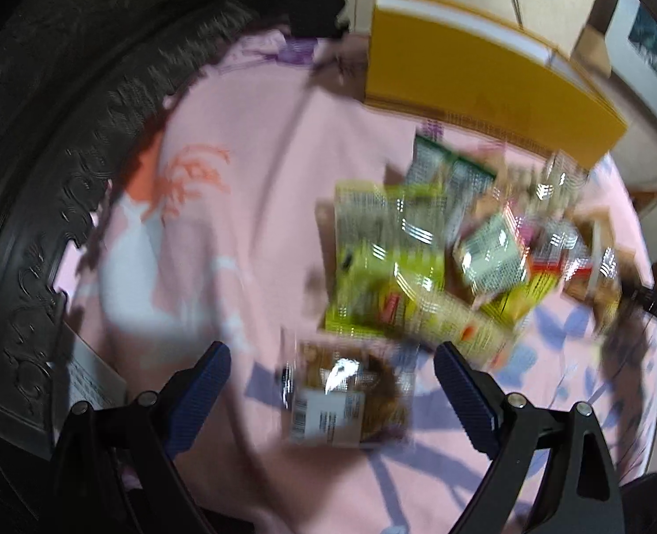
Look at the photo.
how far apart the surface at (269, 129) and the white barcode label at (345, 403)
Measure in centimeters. 25
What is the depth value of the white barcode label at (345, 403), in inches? 5
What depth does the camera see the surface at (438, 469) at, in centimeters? 13
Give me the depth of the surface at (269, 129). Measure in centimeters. 25
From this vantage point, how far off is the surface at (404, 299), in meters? 0.14
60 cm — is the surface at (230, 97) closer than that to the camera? Yes.
